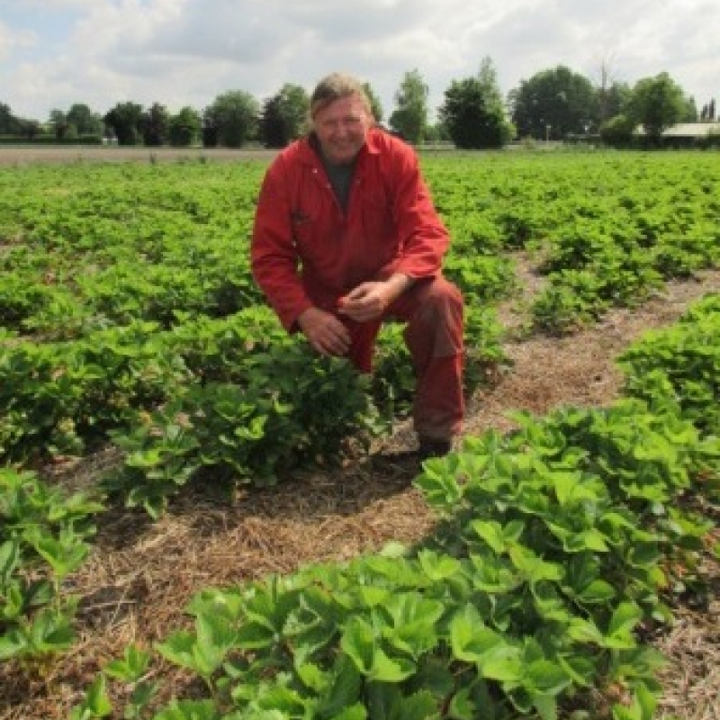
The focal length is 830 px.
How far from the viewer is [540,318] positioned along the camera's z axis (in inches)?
258

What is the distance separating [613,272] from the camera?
290 inches

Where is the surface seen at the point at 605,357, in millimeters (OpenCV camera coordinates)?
(1743, -16, 5867)

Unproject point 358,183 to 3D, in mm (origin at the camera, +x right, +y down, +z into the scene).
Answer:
(-7, -853, 3980)

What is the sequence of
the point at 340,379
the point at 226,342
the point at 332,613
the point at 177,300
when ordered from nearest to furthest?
the point at 332,613 < the point at 340,379 < the point at 226,342 < the point at 177,300

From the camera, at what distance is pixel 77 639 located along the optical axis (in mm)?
2680

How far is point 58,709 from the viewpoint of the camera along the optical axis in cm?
239

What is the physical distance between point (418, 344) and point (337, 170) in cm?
95

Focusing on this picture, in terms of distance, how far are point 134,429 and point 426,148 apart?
6776 cm

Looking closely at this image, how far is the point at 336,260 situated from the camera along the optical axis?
4.11 m

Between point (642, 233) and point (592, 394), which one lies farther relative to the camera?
point (642, 233)

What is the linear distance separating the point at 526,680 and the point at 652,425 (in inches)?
61.5

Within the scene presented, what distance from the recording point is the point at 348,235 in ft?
13.2

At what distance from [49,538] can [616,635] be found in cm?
166

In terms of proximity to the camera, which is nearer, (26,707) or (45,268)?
(26,707)

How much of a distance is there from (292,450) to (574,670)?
2.02 m

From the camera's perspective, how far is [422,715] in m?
1.76

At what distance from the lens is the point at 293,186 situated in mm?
4016

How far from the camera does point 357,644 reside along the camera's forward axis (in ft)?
5.94

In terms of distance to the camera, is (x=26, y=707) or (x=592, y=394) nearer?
(x=26, y=707)

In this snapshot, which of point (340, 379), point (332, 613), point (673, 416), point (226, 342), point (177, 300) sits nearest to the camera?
point (332, 613)

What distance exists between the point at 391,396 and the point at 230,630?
2.59 metres

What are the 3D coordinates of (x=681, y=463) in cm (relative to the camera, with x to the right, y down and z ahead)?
(117, 38, 300)
